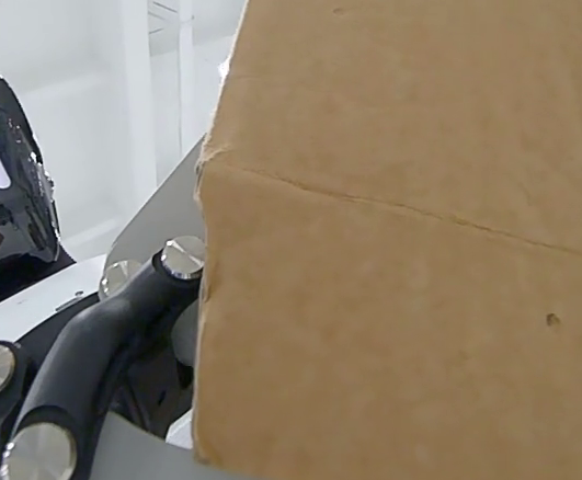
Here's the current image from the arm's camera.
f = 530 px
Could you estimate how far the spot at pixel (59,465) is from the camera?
6.6 cm
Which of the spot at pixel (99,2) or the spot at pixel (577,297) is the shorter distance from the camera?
the spot at pixel (577,297)
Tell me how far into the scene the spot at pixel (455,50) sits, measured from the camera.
8.3 cm
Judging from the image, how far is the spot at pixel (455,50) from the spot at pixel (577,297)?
4.0 cm
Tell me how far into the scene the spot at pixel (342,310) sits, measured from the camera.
6.8 cm
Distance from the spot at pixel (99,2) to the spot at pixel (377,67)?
416.4 cm
